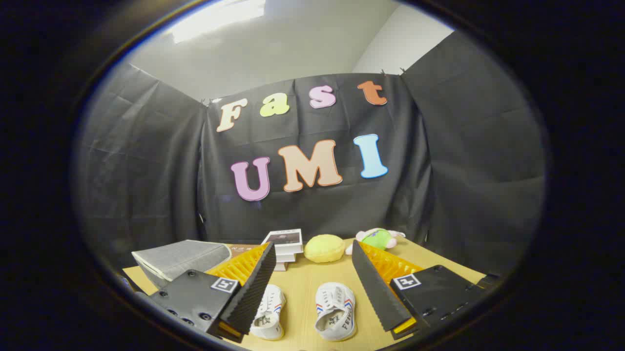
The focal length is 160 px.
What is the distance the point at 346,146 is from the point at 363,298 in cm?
98.0

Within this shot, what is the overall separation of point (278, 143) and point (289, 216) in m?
0.591

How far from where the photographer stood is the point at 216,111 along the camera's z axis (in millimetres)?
1138

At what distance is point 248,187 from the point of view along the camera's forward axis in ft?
3.620

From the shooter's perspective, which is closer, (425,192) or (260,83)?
(425,192)

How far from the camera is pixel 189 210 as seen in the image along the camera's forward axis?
36.30 inches

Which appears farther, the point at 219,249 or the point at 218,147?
the point at 218,147

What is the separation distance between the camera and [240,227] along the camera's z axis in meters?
1.070

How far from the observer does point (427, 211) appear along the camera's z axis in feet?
2.926

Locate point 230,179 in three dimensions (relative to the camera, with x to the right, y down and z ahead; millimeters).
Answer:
(-656, -18, 1107)

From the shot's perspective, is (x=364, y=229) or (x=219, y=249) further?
(x=364, y=229)

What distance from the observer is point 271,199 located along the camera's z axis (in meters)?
1.083

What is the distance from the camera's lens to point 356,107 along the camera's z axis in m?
1.038

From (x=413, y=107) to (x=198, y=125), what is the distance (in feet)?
5.908

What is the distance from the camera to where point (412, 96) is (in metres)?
0.916

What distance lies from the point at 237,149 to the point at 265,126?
30.2 centimetres

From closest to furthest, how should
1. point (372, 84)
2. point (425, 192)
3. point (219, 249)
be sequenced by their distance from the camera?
point (219, 249), point (425, 192), point (372, 84)

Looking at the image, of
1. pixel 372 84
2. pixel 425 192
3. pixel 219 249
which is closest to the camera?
pixel 219 249

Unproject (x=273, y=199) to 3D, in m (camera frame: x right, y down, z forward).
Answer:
(-0.300, 0.143, 1.082)

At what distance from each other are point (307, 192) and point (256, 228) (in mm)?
494

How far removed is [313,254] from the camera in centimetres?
56.7

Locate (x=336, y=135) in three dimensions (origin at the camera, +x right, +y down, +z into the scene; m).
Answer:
(0.140, -0.362, 1.053)

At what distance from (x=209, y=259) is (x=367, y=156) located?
1040 mm
